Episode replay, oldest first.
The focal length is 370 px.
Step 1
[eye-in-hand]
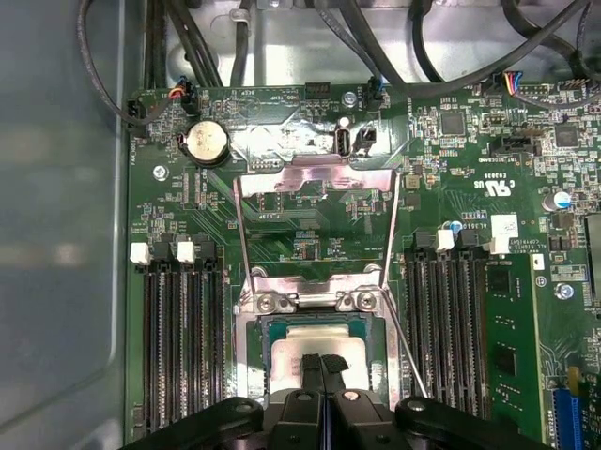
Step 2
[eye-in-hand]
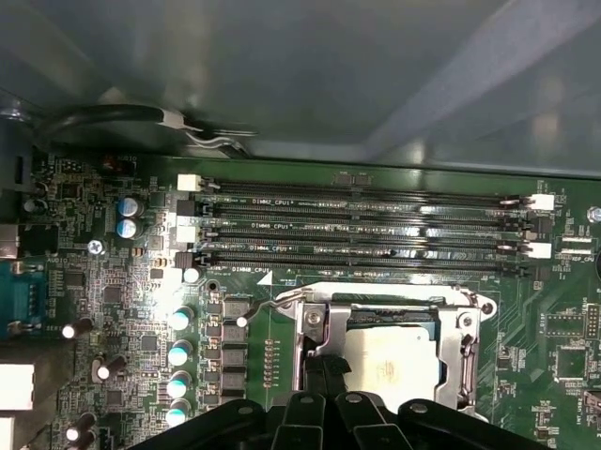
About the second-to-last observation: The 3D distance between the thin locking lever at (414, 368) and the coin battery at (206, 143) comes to 145 mm.
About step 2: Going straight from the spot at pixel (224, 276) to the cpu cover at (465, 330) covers 110 mm.
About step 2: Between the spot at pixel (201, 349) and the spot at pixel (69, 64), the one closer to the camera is the spot at pixel (69, 64).
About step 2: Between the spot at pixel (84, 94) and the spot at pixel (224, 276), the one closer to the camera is the spot at pixel (84, 94).
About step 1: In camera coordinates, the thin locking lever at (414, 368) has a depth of 173 mm.
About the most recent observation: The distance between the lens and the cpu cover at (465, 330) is 166 mm.
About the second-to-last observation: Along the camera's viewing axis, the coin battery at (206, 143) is 179 mm out.
